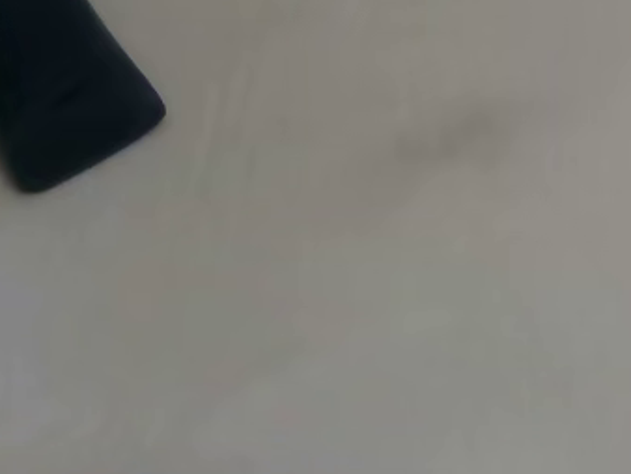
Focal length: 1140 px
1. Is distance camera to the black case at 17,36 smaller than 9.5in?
no
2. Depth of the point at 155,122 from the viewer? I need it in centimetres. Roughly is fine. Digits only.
49
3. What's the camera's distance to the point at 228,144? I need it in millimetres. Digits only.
484
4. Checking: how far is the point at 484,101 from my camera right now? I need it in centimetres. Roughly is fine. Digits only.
49
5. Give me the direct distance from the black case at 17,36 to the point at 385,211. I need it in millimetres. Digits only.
172
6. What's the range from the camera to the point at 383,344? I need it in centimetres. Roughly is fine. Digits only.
42
